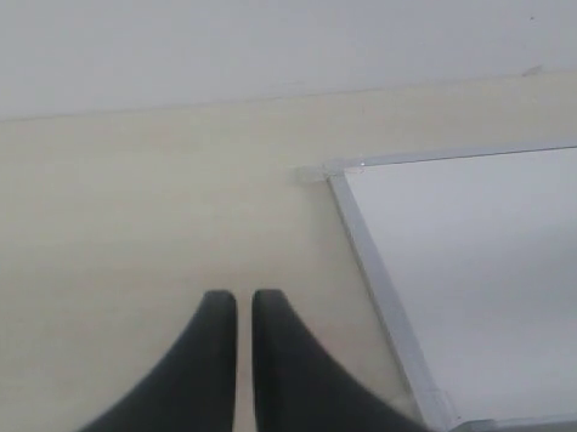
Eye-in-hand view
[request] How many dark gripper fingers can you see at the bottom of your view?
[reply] There are two dark gripper fingers.
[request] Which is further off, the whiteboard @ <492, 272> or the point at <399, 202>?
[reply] Of the whiteboard @ <492, 272> and the point at <399, 202>, the more distant from the viewpoint is the point at <399, 202>.
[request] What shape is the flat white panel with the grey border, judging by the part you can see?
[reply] Rectangular
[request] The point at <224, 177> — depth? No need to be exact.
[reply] The point at <224, 177> is at a depth of 53 centimetres.
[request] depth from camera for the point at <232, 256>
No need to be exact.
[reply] The point at <232, 256> appears at a camera distance of 44 centimetres.
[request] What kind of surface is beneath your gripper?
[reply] It is a pale, light wood-coloured surface, like a tabletop.
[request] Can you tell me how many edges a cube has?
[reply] A cube has twelve edges.
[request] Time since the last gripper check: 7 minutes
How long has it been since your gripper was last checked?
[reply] 7 minutes
